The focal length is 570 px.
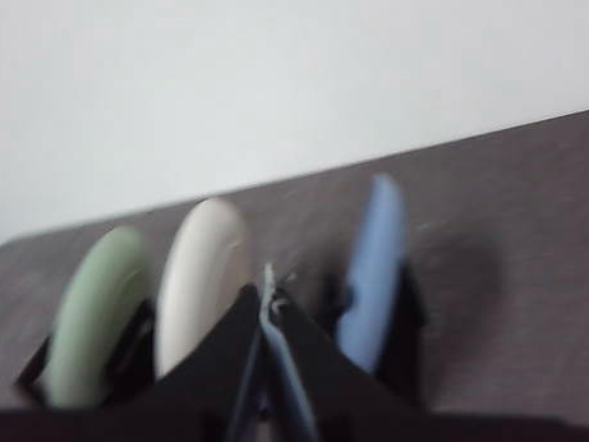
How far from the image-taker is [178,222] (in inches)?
36.09

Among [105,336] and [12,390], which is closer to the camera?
[105,336]

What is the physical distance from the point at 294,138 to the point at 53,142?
42.2 centimetres

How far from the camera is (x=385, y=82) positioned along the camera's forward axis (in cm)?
77.6

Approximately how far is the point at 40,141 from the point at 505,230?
0.752 meters

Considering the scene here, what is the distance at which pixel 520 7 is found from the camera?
0.683 meters

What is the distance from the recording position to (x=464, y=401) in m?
0.481

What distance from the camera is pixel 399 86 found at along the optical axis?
0.776m

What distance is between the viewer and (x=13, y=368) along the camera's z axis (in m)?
0.755

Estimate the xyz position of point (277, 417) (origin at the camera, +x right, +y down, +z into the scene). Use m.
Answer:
(-0.003, 0.035, 0.107)

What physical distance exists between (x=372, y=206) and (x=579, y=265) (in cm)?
24.7

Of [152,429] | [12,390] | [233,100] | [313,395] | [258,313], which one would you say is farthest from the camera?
[233,100]

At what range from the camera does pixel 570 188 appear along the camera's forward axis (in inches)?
25.03

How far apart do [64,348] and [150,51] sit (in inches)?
18.84

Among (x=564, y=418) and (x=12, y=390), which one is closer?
(x=564, y=418)

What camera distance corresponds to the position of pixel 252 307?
116mm

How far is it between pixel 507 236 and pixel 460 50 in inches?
10.22

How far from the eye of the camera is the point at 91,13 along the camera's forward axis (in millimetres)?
798

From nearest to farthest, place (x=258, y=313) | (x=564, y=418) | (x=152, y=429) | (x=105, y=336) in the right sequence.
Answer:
(x=152, y=429)
(x=258, y=313)
(x=564, y=418)
(x=105, y=336)

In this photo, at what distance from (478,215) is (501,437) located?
626 millimetres

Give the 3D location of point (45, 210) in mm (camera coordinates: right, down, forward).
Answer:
(-466, -20, 1060)

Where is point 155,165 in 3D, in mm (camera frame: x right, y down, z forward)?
(-232, -92, 944)
